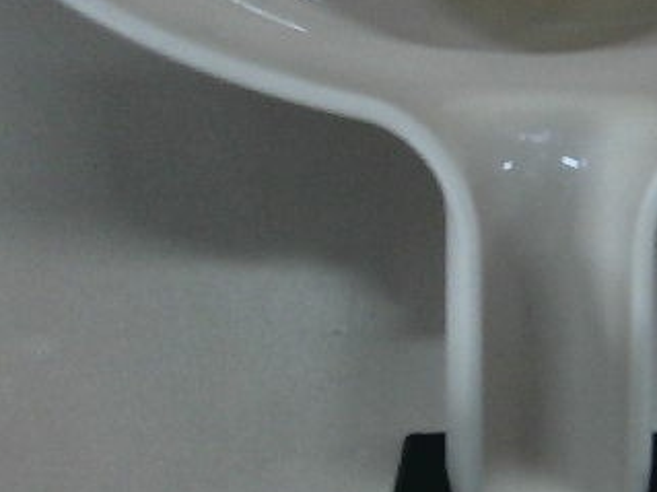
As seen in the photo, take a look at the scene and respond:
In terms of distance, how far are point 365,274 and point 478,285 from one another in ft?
0.246

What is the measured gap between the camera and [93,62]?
0.686 ft

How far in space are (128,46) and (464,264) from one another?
10.2cm

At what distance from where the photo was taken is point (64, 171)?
8.40 inches

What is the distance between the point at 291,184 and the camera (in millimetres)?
212

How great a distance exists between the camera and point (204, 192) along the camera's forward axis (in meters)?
0.213

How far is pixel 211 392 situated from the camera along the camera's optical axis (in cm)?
22.1

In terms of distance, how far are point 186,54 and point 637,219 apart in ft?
0.230

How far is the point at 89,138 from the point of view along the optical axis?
8.34 inches

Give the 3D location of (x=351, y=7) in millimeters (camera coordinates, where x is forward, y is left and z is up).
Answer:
(186, -5, 46)

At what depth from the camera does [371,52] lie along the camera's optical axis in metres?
0.181

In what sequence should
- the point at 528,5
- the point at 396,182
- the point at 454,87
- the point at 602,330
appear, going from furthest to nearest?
the point at 396,182, the point at 528,5, the point at 454,87, the point at 602,330

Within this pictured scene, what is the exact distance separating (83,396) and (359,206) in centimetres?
7.5

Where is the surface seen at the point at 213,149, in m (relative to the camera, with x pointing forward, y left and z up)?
(0.211, 0.024, 0.021)

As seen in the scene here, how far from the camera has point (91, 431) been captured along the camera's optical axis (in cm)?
22.4

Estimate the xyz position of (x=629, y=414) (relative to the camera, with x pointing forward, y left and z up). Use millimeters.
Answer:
(135, -44, -25)

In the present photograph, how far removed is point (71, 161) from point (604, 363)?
0.412 ft

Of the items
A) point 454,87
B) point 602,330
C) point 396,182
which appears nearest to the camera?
point 602,330

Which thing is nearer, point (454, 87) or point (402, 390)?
point (454, 87)

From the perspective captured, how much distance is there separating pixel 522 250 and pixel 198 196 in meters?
0.090

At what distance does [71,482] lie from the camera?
226 mm
